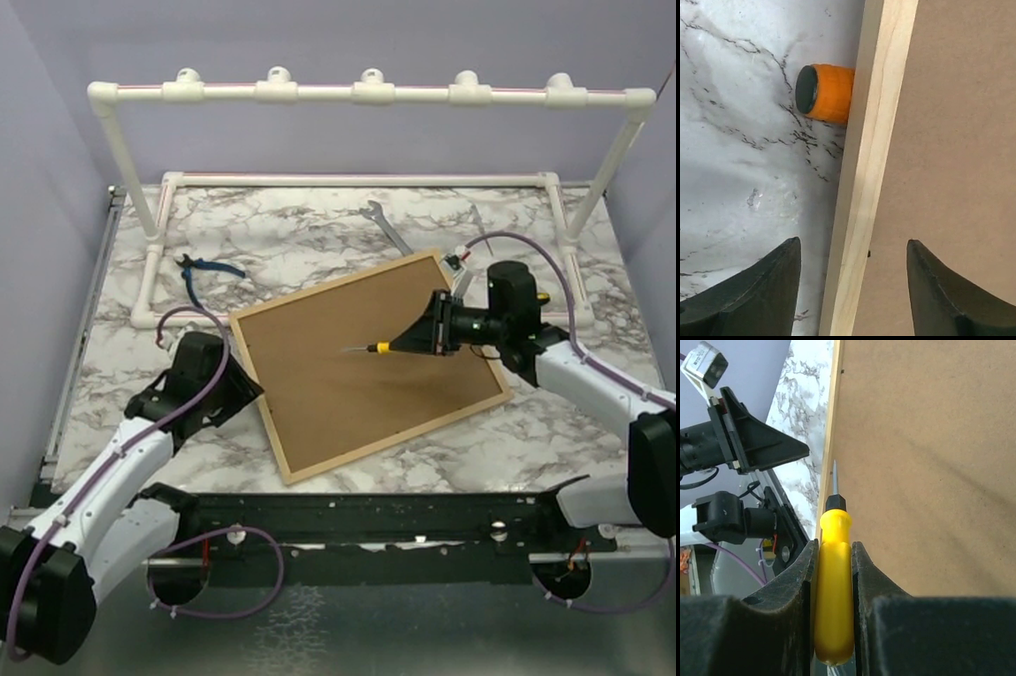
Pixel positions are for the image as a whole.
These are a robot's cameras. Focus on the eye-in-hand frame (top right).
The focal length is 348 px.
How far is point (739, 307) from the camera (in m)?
0.08
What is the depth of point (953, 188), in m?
0.20
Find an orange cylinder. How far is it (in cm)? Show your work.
Pixel: (824, 93)
Edge pixels: (819, 120), (828, 64)
Apparent size = √((828 - 819)² + (120 - 64)²) = 57 px
Real size ≈ 2.4 cm
Distance from the camera = focal length × real size / apparent size = 348 × 2.4 / 57 = 14.7 cm
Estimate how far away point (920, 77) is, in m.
0.16
